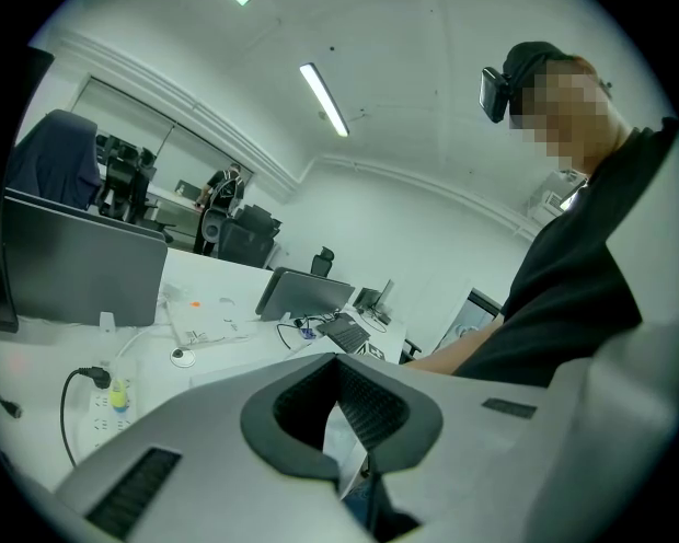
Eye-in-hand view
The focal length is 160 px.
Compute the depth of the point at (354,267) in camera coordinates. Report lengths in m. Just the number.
2.871
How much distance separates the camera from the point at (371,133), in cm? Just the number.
244.1
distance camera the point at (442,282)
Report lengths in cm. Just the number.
225.6
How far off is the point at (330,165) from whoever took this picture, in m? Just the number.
3.469
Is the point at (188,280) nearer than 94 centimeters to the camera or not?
yes
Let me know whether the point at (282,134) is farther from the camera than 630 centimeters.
no
